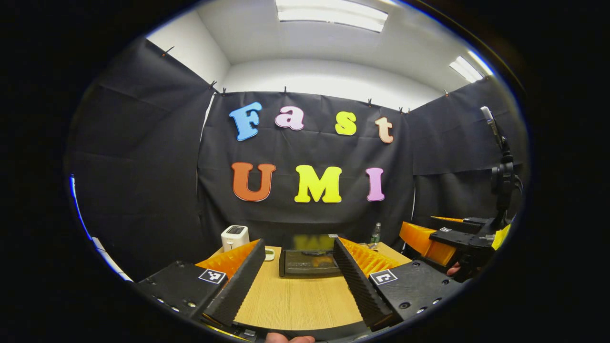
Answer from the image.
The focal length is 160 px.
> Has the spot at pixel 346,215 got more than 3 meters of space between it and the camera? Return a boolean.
False
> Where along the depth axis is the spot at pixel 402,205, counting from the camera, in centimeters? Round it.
Maybe 109 centimeters.
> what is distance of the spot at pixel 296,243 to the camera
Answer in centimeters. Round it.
It's roughly 61 centimeters from the lens.
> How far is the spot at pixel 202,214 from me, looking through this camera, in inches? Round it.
35 inches from the camera.
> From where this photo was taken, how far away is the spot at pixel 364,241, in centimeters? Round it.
Looks like 105 centimeters.
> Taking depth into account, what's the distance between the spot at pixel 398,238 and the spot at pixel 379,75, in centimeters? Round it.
My estimate is 198 centimeters.
